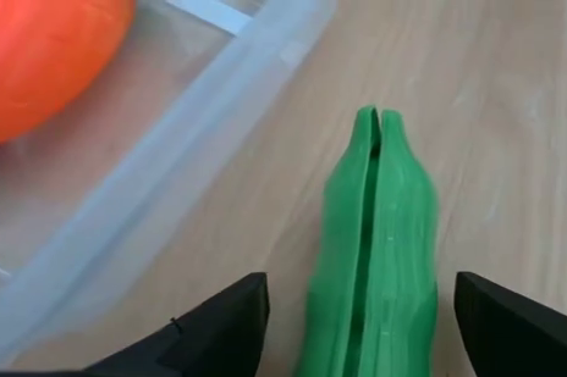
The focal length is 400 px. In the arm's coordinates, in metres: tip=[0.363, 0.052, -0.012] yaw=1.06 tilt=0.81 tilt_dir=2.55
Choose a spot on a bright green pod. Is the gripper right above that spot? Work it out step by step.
Bright green pod: pixel (374, 281)
Where the gripper would land: (359, 287)
Offset right in the picture ≈ -0.002 m
Offset up in the picture ≈ -0.008 m
Picture right, in the arm's axes = (cos(yaw), sin(yaw)) = (cos(1.06), sin(1.06)) = (0.489, 0.872)
Picture up, in the arm's axes = (-sin(yaw), cos(yaw)) = (-0.872, 0.489)
Move = offset right · picture right + offset up · picture up = -0.002 · (0.489, 0.872) + (-0.008) · (-0.872, 0.489) = (0.006, -0.006) m
New position = tip + move = (0.363, 0.052) + (0.006, -0.006) = (0.369, 0.046) m
Distance to move = √(0.006² + (-0.006)²) = 0.008 m
Lined up (within 0.02 m)? 0.008 < 0.02, so yes
